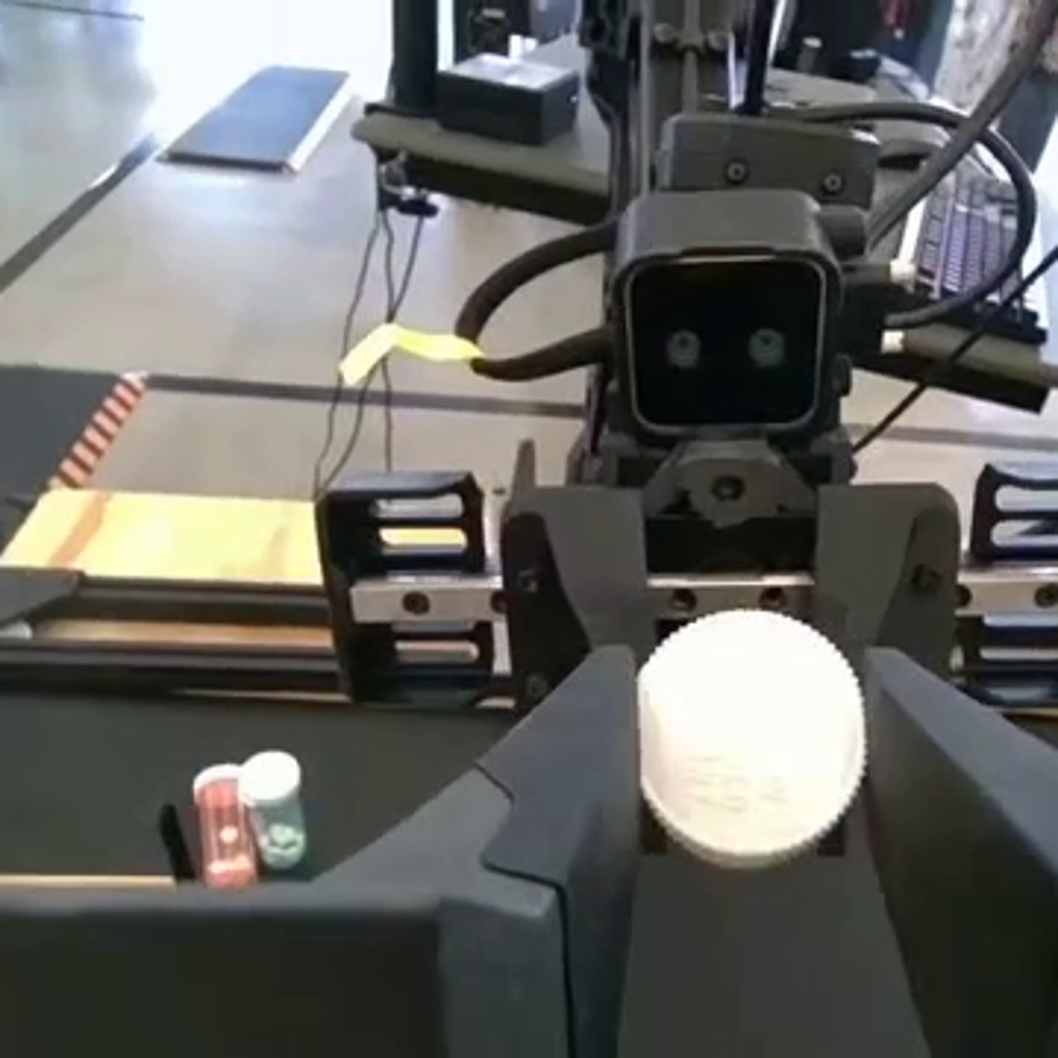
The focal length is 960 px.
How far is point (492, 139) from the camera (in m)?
0.947
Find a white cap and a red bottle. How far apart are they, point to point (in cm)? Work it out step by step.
White cap: at (745, 733), depth ≈ 9.5 cm
Red bottle: at (224, 830), depth ≈ 45.4 cm
Gap in the image plane ≈ 24.7 cm
Depth gap = 45.4 - 9.5 = 35.9 cm
Straight-line distance = √(gap in the image plane² + depth gap²) = √(24.7² + 35.9²) = 43.6 cm
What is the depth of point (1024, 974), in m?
0.065
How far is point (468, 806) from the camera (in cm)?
6.9
